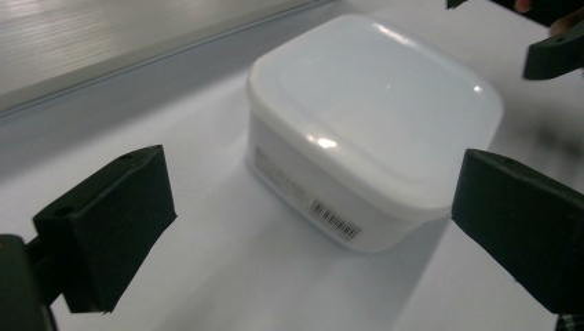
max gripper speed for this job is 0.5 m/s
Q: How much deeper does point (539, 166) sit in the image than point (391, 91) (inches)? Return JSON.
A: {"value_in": 3.6}
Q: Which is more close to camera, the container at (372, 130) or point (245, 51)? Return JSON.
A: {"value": "container at (372, 130)"}
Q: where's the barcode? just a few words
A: on the side of the white container
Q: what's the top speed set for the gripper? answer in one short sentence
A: the gripper's top speed is 0.5 m/s.
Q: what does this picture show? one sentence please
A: a white plastic container with rounded corners sits on a pale surface between two black gripper fingers.
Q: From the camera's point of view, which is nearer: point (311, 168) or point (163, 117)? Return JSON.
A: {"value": "point (311, 168)"}
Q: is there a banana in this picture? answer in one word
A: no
